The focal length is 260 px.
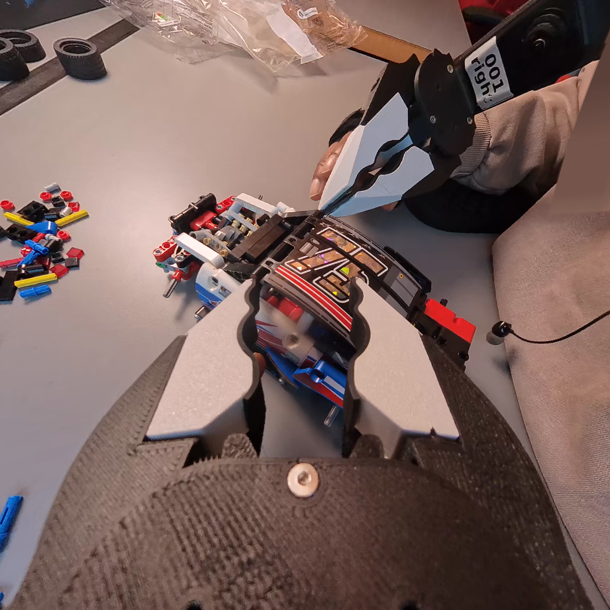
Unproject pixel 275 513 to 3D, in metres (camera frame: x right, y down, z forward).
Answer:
(-0.005, 0.037, 0.046)

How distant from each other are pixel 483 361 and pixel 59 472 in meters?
0.312

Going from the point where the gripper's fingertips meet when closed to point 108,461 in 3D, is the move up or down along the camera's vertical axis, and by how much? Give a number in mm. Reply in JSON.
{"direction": "down", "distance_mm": 49}

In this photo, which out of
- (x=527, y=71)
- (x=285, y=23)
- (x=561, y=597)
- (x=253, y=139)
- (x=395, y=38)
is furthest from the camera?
(x=395, y=38)

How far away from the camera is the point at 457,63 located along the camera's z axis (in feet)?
0.642

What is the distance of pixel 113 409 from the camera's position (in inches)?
2.64

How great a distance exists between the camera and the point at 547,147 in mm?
277

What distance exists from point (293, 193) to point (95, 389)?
24.6cm

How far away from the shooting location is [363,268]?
0.535ft

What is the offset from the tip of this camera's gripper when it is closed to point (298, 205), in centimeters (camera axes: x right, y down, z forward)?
(-0.7, -9.3, 12.3)

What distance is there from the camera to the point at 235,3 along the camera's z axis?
0.342m

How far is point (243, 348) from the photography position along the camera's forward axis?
0.284 ft

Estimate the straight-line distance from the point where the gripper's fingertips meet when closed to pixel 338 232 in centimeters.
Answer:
4.5

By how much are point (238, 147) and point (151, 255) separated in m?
0.174

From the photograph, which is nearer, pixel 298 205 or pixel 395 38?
pixel 298 205

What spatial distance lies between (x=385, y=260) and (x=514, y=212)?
0.262m

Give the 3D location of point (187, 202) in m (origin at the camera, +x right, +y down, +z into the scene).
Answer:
(-0.114, -0.100, 0.249)

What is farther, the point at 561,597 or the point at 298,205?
the point at 298,205

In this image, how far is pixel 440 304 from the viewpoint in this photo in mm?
189

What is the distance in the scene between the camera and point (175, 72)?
34.7 centimetres

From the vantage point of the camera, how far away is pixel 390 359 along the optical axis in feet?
0.272

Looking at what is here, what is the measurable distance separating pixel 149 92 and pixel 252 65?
0.171 m

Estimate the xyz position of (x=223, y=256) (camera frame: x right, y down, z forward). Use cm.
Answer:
(-5.6, -3.4, 17.7)

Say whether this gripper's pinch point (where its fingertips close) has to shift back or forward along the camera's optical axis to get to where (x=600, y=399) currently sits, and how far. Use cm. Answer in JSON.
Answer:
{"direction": "forward", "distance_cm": 2.4}

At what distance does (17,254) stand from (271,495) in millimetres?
268

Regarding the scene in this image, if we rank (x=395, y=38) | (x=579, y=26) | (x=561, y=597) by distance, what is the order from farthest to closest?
1. (x=395, y=38)
2. (x=579, y=26)
3. (x=561, y=597)
